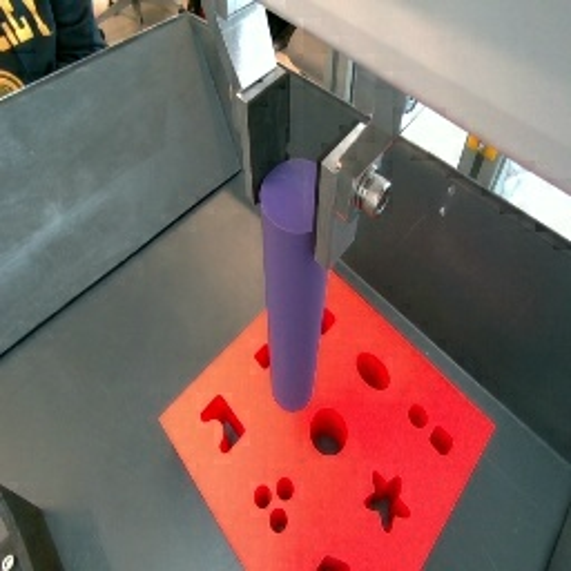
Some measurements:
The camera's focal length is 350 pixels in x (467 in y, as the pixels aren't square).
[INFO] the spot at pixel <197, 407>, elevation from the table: 51mm
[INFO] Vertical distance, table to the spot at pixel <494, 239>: 125mm
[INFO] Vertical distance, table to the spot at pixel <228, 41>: 318mm
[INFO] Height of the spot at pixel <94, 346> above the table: 0mm
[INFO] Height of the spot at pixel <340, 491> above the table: 50mm
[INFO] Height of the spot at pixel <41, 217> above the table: 65mm
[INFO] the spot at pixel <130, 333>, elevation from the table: 0mm
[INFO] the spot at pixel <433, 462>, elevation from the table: 50mm
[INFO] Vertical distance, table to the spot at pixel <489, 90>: 338mm
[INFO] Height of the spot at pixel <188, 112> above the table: 72mm
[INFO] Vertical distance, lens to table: 369mm
